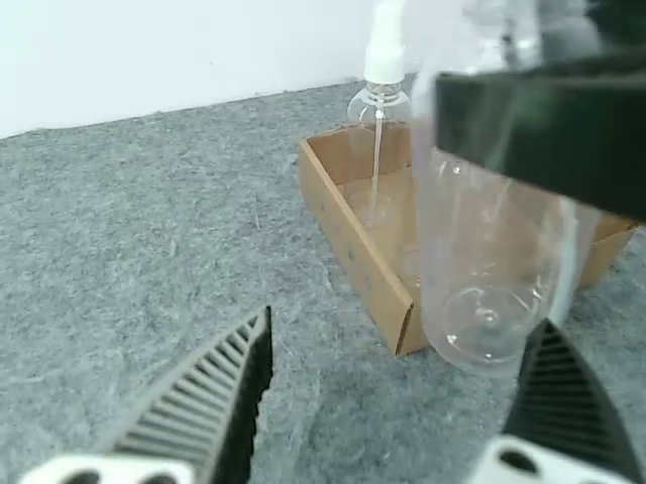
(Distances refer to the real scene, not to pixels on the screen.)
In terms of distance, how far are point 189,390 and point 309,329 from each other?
18.1 centimetres

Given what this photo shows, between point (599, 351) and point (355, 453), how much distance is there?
150mm

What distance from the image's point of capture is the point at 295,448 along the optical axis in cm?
22.5

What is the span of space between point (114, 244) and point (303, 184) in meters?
0.138

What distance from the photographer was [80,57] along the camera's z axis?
378mm

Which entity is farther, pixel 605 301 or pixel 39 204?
pixel 39 204

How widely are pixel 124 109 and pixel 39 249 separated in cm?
16.4

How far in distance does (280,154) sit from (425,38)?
20.8cm

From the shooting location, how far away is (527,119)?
0.211 ft

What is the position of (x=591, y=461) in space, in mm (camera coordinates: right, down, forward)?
(45, 36, 76)

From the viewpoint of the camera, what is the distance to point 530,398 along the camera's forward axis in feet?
0.299

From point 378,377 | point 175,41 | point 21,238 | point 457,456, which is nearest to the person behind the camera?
point 457,456

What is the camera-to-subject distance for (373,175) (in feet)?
1.004

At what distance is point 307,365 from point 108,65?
1.016ft

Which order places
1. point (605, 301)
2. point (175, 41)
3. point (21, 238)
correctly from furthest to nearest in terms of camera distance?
1. point (175, 41)
2. point (21, 238)
3. point (605, 301)

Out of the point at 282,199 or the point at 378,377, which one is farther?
the point at 282,199

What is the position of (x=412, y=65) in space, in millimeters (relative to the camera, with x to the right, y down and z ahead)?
(95, -186, 479)

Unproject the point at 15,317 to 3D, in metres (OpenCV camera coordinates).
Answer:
(-0.186, 0.045, 0.277)

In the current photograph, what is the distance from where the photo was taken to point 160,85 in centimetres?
41.3

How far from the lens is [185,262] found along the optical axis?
0.305 meters

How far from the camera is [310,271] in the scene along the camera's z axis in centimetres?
29.9

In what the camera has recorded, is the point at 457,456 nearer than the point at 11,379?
Yes

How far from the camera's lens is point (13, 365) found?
25.5 centimetres
